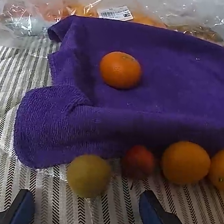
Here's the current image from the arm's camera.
<question>What width must the gripper clear to close on the yellow-green fruit located at (88, 175)?</question>
<answer>1.1 inches</answer>
<question>Could you estimate how far the reddish fruit located at (139, 161) is from the camera?</question>
<answer>5.1 inches</answer>
<question>Compute the norm of the vector from the reddish fruit located at (139, 161) to the purple towel located at (182, 117).</question>
<answer>1.7 inches</answer>
<question>distance from camera to the yellow-green fruit located at (88, 175)?</question>
<answer>4.5 inches</answer>
